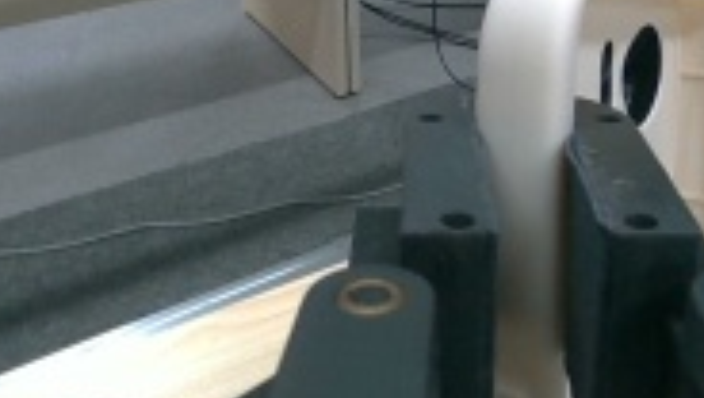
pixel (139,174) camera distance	154.4cm
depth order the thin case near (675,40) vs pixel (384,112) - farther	Pixel (384,112)
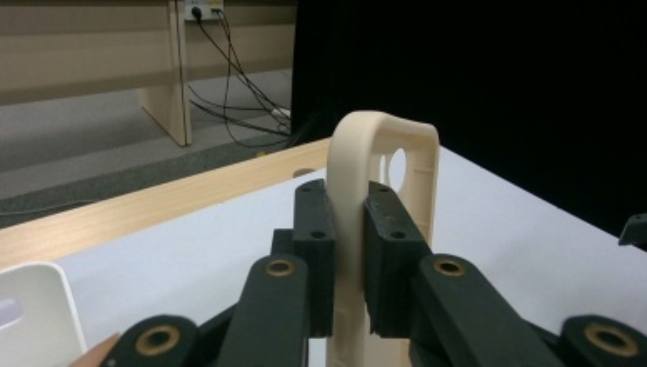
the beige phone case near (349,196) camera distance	9.8cm
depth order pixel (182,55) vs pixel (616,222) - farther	Pixel (182,55)
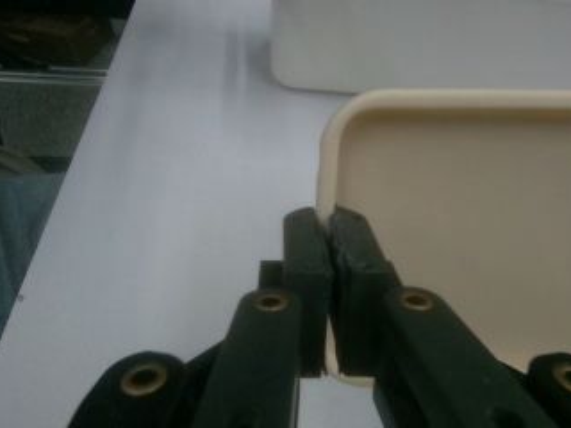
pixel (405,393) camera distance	6.3cm
